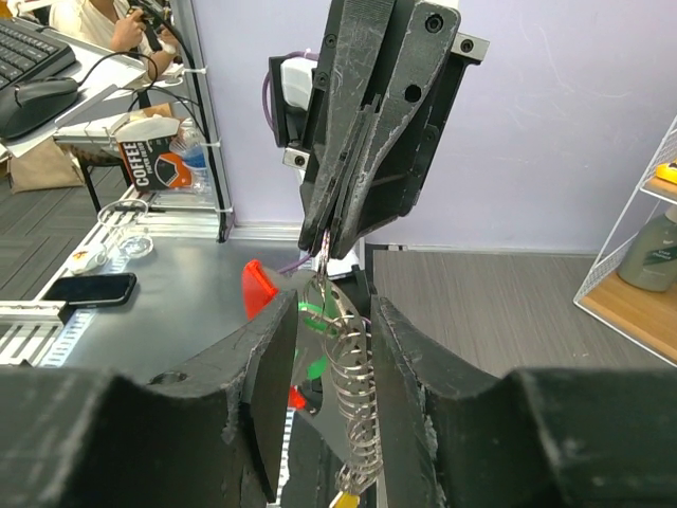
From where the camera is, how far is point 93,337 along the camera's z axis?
66.5cm

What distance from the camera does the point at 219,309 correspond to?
28.09 inches

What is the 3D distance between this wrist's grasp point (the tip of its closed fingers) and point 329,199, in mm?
40

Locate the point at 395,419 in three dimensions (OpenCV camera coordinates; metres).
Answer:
(0.011, 0.035, 0.086)

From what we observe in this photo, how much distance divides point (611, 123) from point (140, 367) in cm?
88.4

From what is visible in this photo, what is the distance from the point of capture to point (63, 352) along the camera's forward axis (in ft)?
2.101

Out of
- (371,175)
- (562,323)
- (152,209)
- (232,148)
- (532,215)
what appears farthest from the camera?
(152,209)

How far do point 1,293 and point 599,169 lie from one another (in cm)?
229.8

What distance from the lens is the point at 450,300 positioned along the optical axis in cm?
73.5

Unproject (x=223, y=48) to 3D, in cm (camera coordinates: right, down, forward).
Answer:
(-18.9, -33.3, 66.8)

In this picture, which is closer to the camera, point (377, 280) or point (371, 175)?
point (371, 175)

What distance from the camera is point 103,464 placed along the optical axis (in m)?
0.034

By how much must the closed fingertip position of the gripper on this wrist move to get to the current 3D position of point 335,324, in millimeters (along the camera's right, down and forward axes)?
(1, 11, 22)

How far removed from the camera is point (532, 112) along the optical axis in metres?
0.716

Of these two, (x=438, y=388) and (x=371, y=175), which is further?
(x=371, y=175)

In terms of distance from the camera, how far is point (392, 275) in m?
0.785

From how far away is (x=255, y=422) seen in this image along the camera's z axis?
0.253ft

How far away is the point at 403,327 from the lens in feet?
0.353

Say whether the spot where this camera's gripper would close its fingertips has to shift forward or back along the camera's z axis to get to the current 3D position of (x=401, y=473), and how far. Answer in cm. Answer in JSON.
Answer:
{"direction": "back", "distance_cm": 7.1}

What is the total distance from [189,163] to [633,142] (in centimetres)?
88.3

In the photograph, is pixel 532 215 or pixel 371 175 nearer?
pixel 371 175

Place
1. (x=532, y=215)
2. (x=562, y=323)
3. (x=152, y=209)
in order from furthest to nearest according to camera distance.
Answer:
(x=152, y=209)
(x=532, y=215)
(x=562, y=323)

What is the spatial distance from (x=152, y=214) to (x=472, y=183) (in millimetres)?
695

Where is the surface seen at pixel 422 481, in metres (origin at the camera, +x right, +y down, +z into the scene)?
(0.014, 0.038, 0.069)

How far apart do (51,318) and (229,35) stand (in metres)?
0.543

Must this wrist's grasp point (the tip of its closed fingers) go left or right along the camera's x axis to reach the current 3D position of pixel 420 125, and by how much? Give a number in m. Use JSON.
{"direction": "right", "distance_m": 0.041}

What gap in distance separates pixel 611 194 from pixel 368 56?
0.824 metres
